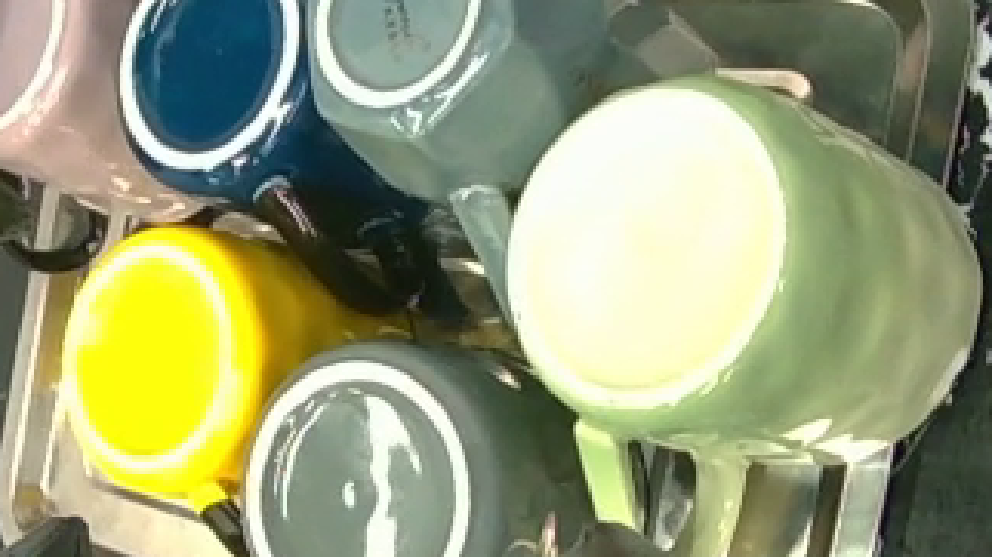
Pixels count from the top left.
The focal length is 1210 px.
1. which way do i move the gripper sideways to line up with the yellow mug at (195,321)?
Left.
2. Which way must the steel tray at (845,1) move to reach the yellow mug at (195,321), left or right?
Left.
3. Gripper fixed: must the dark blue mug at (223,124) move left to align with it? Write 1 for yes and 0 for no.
0
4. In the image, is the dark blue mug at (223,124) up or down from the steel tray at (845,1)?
Down.
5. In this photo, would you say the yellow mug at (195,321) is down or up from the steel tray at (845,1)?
Down.
